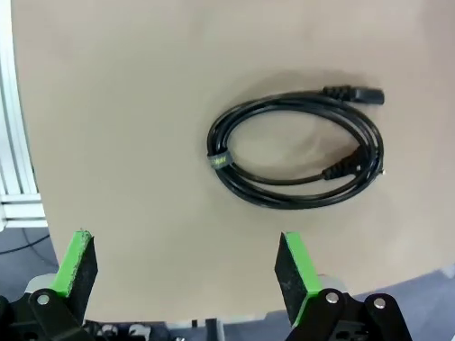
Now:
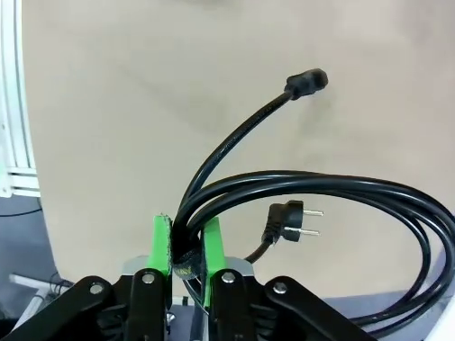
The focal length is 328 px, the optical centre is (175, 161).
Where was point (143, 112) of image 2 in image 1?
[174, 102]
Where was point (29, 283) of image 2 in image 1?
hidden
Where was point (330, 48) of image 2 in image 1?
[370, 14]
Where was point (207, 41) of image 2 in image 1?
[244, 12]
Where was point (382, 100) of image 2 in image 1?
[422, 67]
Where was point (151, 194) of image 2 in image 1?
[189, 203]
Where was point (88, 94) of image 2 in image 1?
[103, 85]
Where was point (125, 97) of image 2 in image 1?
[151, 85]
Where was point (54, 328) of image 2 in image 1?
on the gripper
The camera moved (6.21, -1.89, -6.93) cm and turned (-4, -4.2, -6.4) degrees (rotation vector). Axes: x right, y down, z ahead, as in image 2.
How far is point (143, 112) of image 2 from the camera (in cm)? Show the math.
Same point in image 1: (174, 102)
Lens distortion: small
With the camera's turn undone = (174, 102) rotated by (4, 4.2, 6.4) degrees = (206, 79)
Disparity in x = 206 - 143 = 63 px
Pixels from centre = 206 - 175 = 31 px
Depth = (focal length * move right - pixels from centre * move ahead) / disparity = (328 * 6.21 - 31 * (-6.93)) / 63 = (2036.88 - (-214.83)) / 63 = 2251.71 / 63 = 35.7 cm
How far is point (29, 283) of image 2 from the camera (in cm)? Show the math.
Same point in image 1: hidden, so can't triangulate
Depth: about 174.4 cm
